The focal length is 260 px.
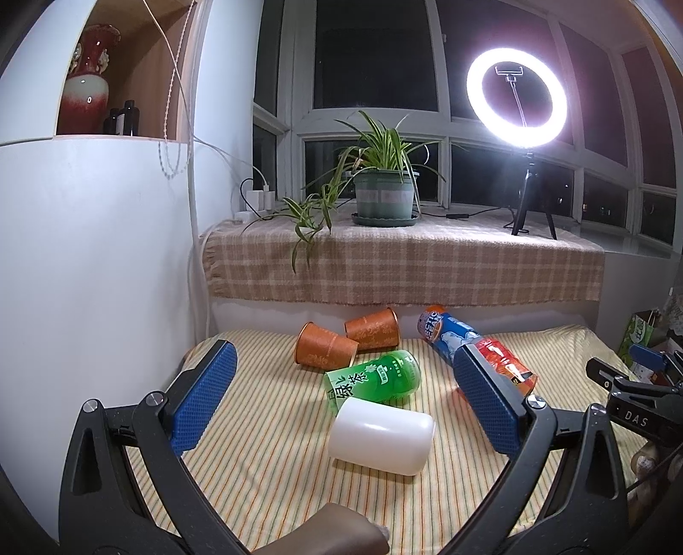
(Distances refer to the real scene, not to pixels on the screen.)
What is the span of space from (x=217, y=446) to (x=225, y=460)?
0.03 meters

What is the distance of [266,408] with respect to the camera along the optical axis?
12.22 inches

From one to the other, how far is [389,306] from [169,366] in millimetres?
436

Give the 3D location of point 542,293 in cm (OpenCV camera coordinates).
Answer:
(43.1, 5.0, 44.5)

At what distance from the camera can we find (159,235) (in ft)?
1.23

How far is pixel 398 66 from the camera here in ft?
3.14

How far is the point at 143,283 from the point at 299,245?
11.23 inches

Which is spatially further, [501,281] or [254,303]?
[254,303]

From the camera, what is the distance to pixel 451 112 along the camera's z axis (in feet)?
3.26

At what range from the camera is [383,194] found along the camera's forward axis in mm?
519

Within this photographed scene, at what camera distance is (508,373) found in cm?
25.4

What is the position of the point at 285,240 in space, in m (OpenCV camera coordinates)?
(-0.103, -0.054, 0.466)

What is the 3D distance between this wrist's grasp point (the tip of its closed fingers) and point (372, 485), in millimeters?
203

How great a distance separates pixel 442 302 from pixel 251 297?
1.227ft

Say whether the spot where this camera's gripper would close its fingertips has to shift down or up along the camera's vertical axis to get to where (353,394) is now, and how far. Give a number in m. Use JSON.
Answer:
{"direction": "down", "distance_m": 0.111}

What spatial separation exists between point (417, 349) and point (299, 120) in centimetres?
108.6

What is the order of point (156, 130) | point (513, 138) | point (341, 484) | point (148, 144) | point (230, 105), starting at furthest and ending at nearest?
point (230, 105) → point (513, 138) → point (156, 130) → point (148, 144) → point (341, 484)

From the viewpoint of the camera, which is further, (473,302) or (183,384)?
(473,302)

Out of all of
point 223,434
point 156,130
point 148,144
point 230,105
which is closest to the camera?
point 223,434

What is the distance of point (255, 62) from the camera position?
604 mm

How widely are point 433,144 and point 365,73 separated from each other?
1.558ft

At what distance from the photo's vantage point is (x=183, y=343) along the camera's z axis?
1.454 ft

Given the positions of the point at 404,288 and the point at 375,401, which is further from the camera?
the point at 404,288

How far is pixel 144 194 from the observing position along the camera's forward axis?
0.33 meters

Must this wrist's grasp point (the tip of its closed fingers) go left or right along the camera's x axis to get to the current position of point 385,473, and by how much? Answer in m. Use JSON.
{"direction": "right", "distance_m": 0.046}

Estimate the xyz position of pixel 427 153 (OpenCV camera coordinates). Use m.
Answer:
(0.392, -0.546, 1.093)

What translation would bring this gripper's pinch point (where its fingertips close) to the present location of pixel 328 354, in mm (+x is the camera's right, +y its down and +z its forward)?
(-20, 87, 241)
